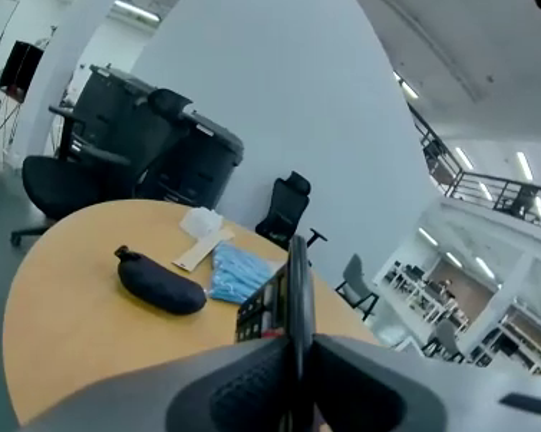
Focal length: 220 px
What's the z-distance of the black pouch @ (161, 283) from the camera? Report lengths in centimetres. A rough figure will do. It's 34 centimetres away.
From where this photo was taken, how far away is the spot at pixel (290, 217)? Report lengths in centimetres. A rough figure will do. 228 centimetres or so.
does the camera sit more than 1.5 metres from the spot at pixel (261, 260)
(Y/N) N
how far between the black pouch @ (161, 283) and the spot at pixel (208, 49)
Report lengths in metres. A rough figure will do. Just about 2.42 metres.
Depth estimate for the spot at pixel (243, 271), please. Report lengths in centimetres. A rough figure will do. It's roughly 54 centimetres from the lens.
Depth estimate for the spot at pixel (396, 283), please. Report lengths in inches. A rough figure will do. I'd say 241 inches.
